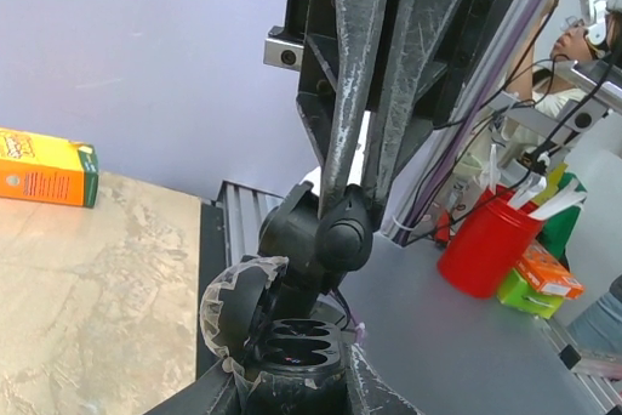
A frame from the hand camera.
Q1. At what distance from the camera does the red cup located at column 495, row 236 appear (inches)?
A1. approximately 27.9 inches

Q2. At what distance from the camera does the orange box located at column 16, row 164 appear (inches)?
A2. approximately 19.1 inches

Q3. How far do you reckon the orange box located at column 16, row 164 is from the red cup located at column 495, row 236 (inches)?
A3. approximately 24.4 inches

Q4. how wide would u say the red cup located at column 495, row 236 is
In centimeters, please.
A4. approximately 10.1 centimeters

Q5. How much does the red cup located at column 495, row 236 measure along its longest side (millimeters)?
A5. approximately 151 millimeters

